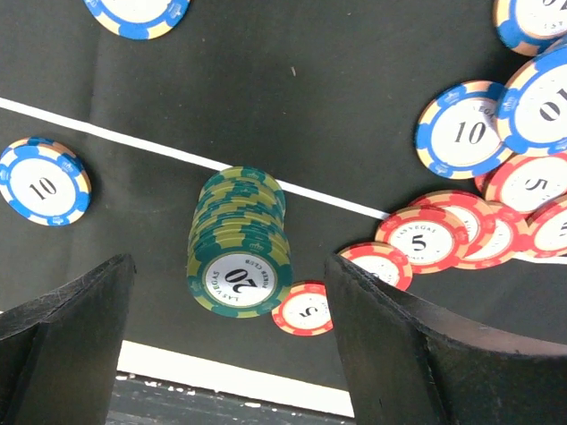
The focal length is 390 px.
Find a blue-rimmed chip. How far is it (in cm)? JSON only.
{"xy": [139, 17], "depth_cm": 13.7}
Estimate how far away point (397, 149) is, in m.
0.163
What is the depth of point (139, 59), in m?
0.147
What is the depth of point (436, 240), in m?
0.175
